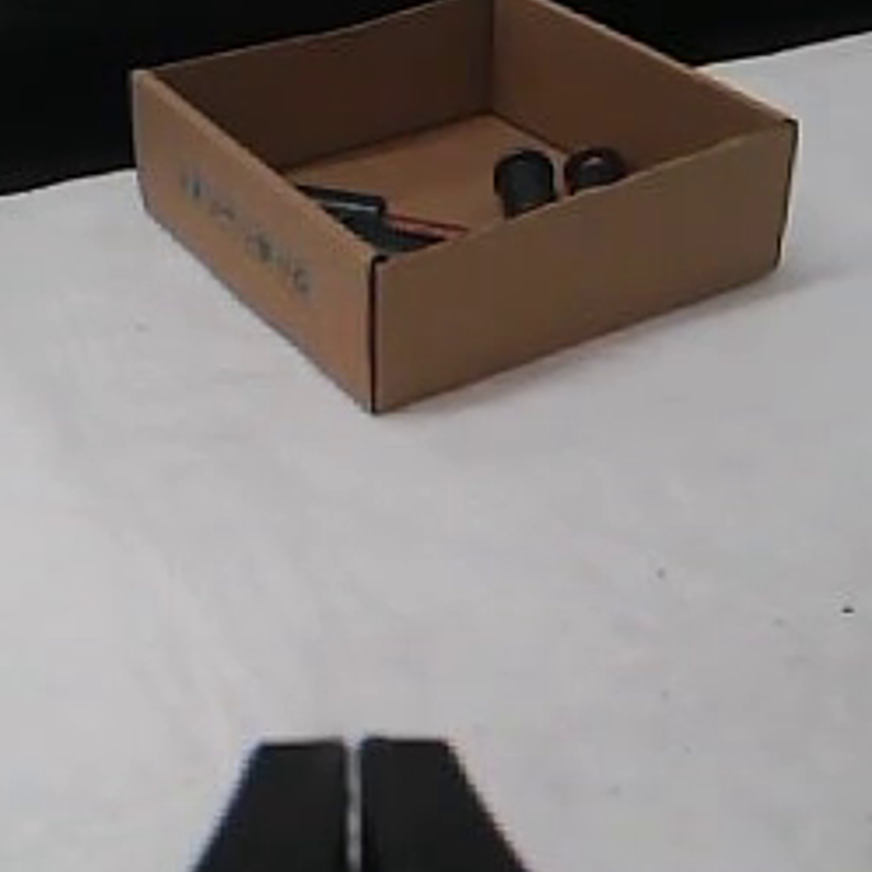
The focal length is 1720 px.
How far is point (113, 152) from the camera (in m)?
0.671
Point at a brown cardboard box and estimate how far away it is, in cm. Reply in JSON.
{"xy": [407, 106], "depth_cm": 61.5}
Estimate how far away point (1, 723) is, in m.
0.380
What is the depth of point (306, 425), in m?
0.475
